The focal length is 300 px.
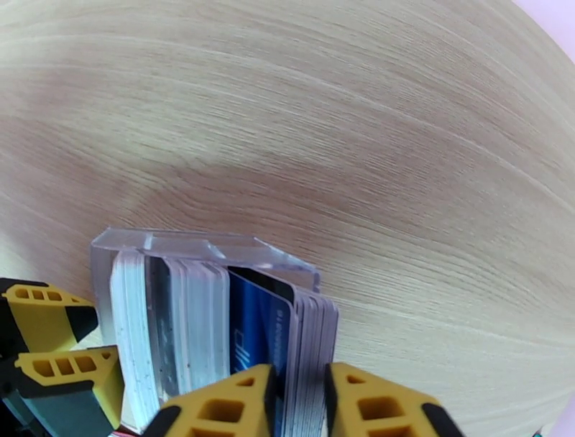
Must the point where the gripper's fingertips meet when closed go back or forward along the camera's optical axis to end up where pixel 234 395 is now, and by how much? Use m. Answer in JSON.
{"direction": "back", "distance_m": 0.021}

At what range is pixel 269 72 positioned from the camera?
0.155 metres

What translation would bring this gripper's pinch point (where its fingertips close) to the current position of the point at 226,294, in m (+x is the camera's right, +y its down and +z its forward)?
(-0.026, -0.026, 0.010)

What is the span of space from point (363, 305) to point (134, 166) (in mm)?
156

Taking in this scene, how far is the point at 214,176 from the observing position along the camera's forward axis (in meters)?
0.157

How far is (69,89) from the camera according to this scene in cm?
14.0

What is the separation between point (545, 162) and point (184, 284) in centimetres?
27.4

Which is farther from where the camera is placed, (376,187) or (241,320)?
(376,187)

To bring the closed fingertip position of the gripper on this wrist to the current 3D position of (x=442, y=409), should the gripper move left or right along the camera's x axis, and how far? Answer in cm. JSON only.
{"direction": "right", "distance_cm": 3.4}

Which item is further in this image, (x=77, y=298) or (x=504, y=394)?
(x=504, y=394)

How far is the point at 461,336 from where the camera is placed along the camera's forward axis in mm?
183

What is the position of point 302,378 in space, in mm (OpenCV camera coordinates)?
(2, 49, 88)

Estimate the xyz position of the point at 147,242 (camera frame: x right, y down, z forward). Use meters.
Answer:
(-0.071, 0.008, 0.131)

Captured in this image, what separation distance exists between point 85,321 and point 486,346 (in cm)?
27.9

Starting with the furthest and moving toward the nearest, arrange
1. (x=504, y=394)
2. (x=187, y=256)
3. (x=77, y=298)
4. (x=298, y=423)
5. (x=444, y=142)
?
(x=504, y=394), (x=444, y=142), (x=77, y=298), (x=187, y=256), (x=298, y=423)

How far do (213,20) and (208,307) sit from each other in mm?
165

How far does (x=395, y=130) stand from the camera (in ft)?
0.543

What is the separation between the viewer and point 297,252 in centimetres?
16.5

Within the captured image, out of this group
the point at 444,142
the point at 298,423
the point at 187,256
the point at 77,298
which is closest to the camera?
the point at 298,423

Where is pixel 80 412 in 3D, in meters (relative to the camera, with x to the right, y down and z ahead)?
(-0.089, 0.076, 0.077)

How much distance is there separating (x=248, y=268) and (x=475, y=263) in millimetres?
157

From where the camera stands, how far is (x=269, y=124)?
0.158 meters

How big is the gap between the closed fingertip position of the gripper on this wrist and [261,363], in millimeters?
15

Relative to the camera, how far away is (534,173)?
180 mm

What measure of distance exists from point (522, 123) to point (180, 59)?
0.252 meters

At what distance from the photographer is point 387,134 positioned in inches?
6.50

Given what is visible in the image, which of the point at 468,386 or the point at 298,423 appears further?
the point at 468,386
